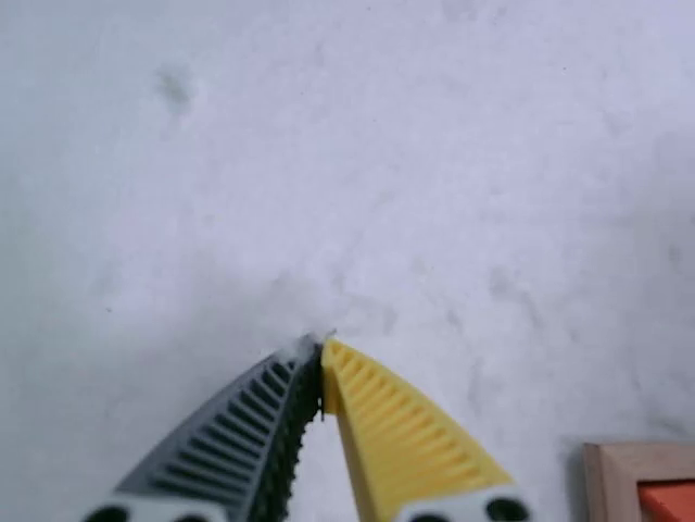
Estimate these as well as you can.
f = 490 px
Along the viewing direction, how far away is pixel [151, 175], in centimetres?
It's roughly 15.6 cm from the lens.

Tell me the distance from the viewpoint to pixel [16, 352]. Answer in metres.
0.138 m, roughly.

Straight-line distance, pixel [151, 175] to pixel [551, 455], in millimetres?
I'd say 147 mm.

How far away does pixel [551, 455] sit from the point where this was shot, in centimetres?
14.2 cm, roughly.

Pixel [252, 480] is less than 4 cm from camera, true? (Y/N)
N.

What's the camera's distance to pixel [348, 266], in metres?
I'd estimate 0.153 m.

